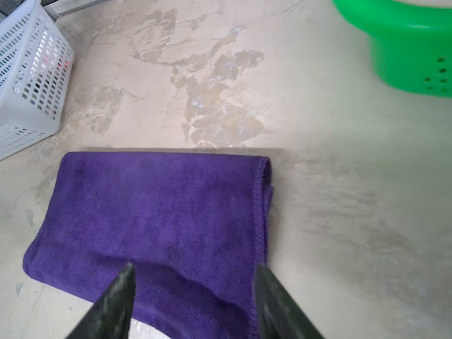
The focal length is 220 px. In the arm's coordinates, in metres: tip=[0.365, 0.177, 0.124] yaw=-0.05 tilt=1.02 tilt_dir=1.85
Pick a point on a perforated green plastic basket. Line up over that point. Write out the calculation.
Perforated green plastic basket: pixel (447, 35)
Spot straight below the gripper: (254, 276)
Offset right in the image ≈ 0.117 m
Offset up in the image ≈ 0.085 m
Image right, in the arm's axes = (cos(yaw), sin(yaw)) = (cos(-0.05), sin(-0.05)) = (0.999, -0.050)
Image up, in the arm's axes = (-sin(yaw), cos(yaw)) = (0.050, 0.999)
Move = offset right × image right + offset up × image up = 0.117 × (0.999, -0.050) + 0.085 × (0.050, 0.999) = (0.121, 0.079) m
New position = tip + move = (0.365, 0.177) + (0.121, 0.079) = (0.486, 0.256) m
Distance to move = √(0.121² + 0.079²) = 0.145 m
Lined up already (within 0.02 m)? 0.145 ≥ 0.02, so no
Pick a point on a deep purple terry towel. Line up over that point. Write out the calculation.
Deep purple terry towel: pixel (172, 213)
Spot straight below the gripper: (254, 276)
Offset right in the image ≈ -0.071 m
Offset up in the image ≈ 0.054 m
Image right, in the arm's axes = (cos(yaw), sin(yaw)) = (cos(-0.05), sin(-0.05)) = (0.999, -0.050)
Image up, in the arm's axes = (-sin(yaw), cos(yaw)) = (0.050, 0.999)
Move = offset right × image right + offset up × image up = -0.071 × (0.999, -0.050) + 0.054 × (0.050, 0.999) = (-0.068, 0.057) m
New position = tip + move = (0.365, 0.177) + (-0.068, 0.057) = (0.297, 0.234) m
Distance to move = √((-0.068)² + 0.057²) = 0.089 m
Lined up already (within 0.02 m)? 0.089 ≥ 0.02, so no
